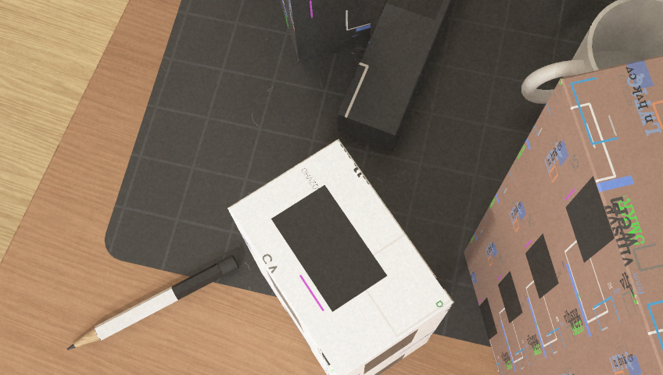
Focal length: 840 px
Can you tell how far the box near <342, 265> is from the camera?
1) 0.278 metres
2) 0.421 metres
2
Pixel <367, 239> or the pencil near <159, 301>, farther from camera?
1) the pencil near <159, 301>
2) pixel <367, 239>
1
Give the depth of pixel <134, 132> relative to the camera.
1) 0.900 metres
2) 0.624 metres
2
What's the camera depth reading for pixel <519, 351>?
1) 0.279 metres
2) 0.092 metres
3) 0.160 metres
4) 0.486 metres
4
